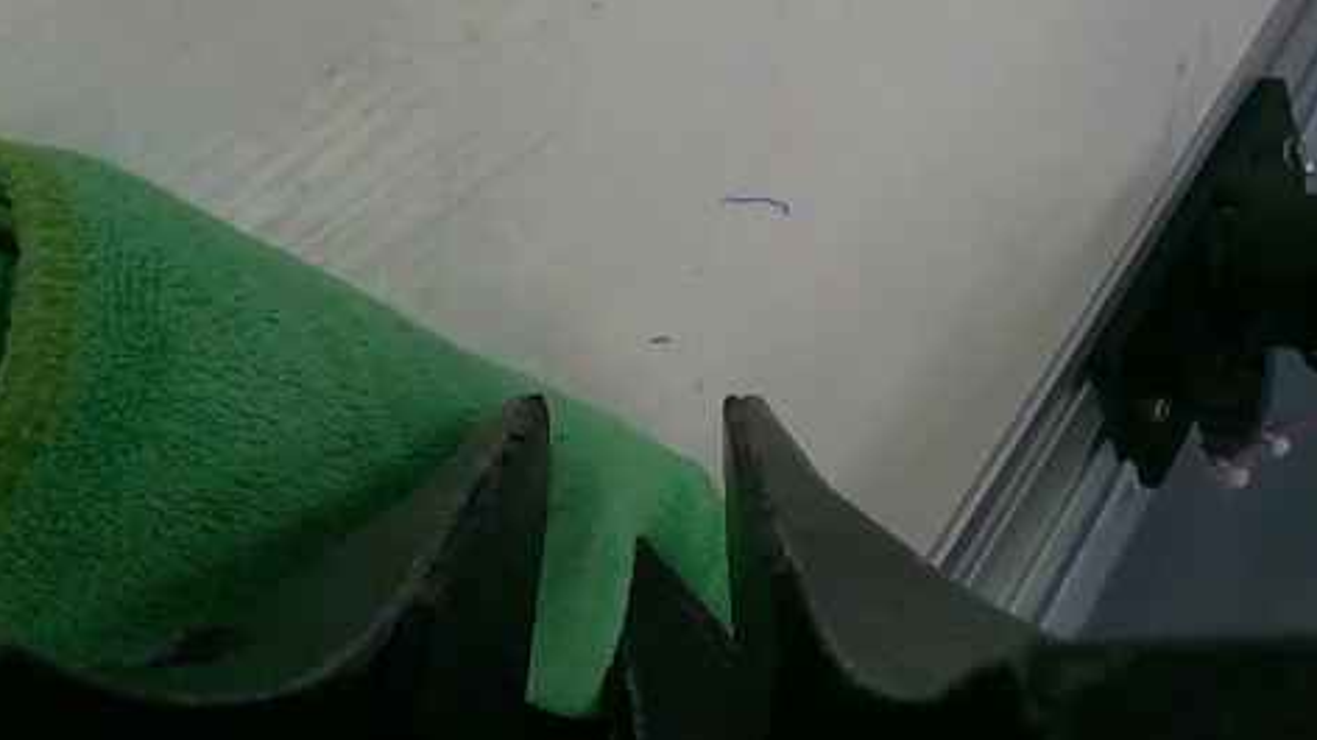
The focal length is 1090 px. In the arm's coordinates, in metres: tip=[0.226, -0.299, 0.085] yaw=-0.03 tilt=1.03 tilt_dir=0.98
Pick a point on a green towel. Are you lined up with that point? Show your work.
Green towel: at (87, 414)
Going straight down, the gripper lands at: (383, 349)
Error right in the picture ≈ -0.065 m
Error up in the picture ≈ 0.006 m (measured parallel to the ground, though from here the point appears below the landing spot)
Picture right, in the arm's axes = (cos(yaw), sin(yaw)) = (cos(-0.03), sin(-0.03)) = (1.000, -0.030)
Picture up, in the arm's axes = (-sin(yaw), cos(yaw)) = (0.030, 1.000)
Move = error right * picture right + error up * picture up = -0.065 * (1.000, -0.030) + 0.006 * (0.030, 1.000) = (-0.065, 0.008) m
Target = tip + move = (0.226, -0.299) + (-0.065, 0.008) = (0.161, -0.291) m
Length of the move = sqrt((-0.065)^2 + 0.008^2) = 0.065 m
Lined up (within 0.02 m)? 0.065 >= 0.02, so no
